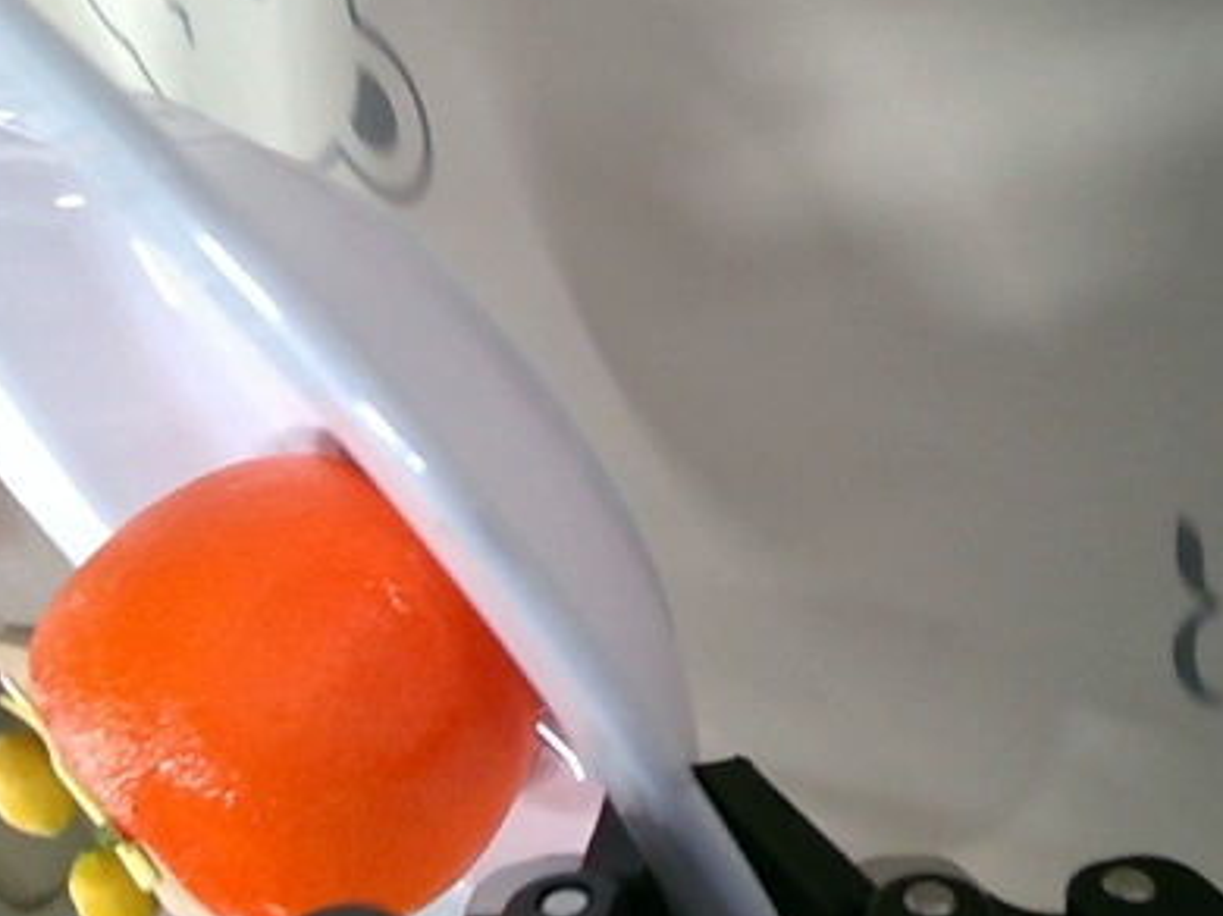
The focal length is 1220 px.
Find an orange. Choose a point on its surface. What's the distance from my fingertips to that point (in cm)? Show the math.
Where the fingertips would meet: at (705, 798), depth: about 16.4 cm
Orange: at (271, 688), depth: about 14.5 cm
Forward = object depth - fingertip depth = 14.5 - 16.4 = -1.9 cm
Right of the fingertips: about -5.1 cm
Down from the fingertips: about -2.0 cm
Total distance = sqrt(forward^2 + right^2 + down^2) = sqrt((-1.9)^2 + (-5.1)^2 + (-2.0)^2) = 5.8 cm
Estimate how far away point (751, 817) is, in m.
0.135
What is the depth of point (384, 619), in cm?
15.1
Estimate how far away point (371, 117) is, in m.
0.228
